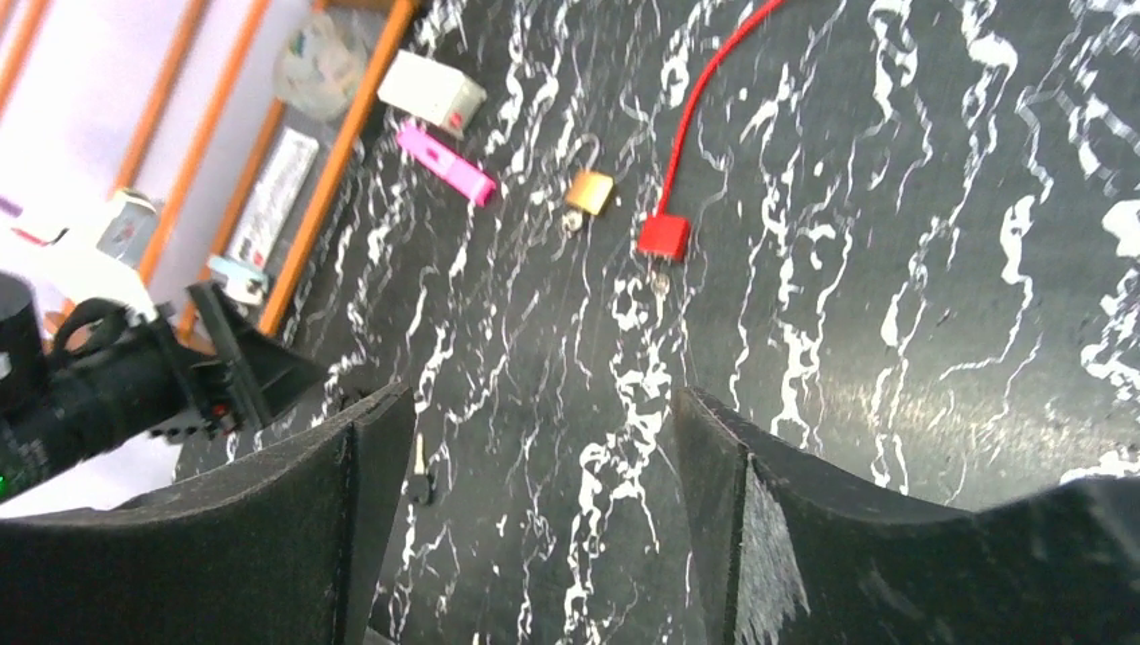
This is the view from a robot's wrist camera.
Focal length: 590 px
**Question:** Is the white box at pixel <425, 88> too broad to fit between fingers with a 10 centimetres opening?
**Answer:** no

**Question:** Relative to the photo, should the white box at pixel <425, 88> be pushed down or up so it arrives at the small key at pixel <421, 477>?
**Answer:** down

